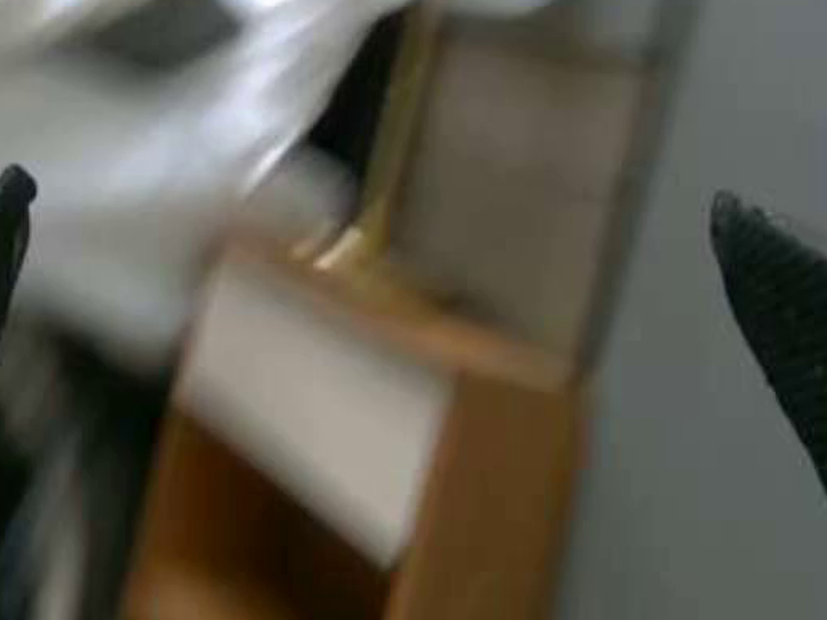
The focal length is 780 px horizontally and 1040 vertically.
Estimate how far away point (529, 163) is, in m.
1.085
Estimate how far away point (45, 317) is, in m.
0.939
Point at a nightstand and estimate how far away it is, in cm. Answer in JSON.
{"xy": [363, 479], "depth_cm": 80.6}
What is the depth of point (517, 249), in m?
1.080
